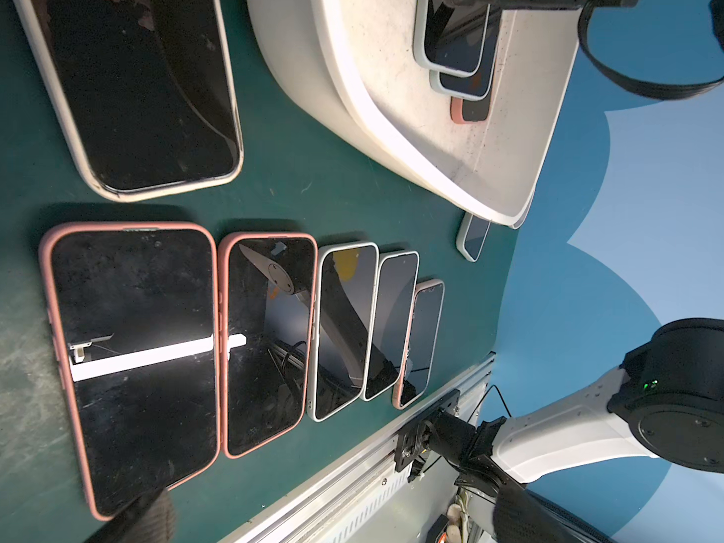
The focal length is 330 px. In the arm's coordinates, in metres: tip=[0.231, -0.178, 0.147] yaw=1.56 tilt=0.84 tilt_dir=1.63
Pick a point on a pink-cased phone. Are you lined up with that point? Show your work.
Pink-cased phone: pixel (77, 226)
Where the gripper would land, going straight down: (152, 339)
Gap right in the picture ≈ -0.018 m
Gap up in the picture ≈ 0.057 m
Picture right, in the arm's axes = (cos(yaw), sin(yaw)) = (cos(1.56), sin(1.56)) = (0.011, 1.000)
Picture up, in the arm's axes = (-sin(yaw), cos(yaw)) = (-1.000, 0.011)
Move = gap right × picture right + gap up × picture up = -0.018 × (0.011, 1.000) + 0.057 × (-1.000, 0.011) = (-0.057, -0.017) m
Target = tip + move = (0.231, -0.178) + (-0.057, -0.017) = (0.174, -0.195) m
Distance to move = √((-0.057)² + (-0.017)²) = 0.059 m
Lined up (within 0.02 m)? 0.059 ≥ 0.02, so no
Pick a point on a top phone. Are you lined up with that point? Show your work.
Top phone: pixel (130, 52)
Where the gripper would land, going straight down: (152, 339)
Gap right in the picture ≈ 0.016 m (measured in the arm's xy plane; from this camera angle, the point appears left of the landing spot)
Gap up in the picture ≈ 0.118 m
Picture right, in the arm's axes = (cos(yaw), sin(yaw)) = (cos(1.56), sin(1.56)) = (0.011, 1.000)
Picture up, in the arm's axes = (-sin(yaw), cos(yaw)) = (-1.000, 0.011)
Move = gap right × picture right + gap up × picture up = 0.016 × (0.011, 1.000) + 0.118 × (-1.000, 0.011) = (-0.118, 0.017) m
Target = tip + move = (0.231, -0.178) + (-0.118, 0.017) = (0.113, -0.161) m
Distance to move = √((-0.118)² + 0.017²) = 0.119 m
Lined up (within 0.02 m)? 0.119 ≥ 0.02, so no
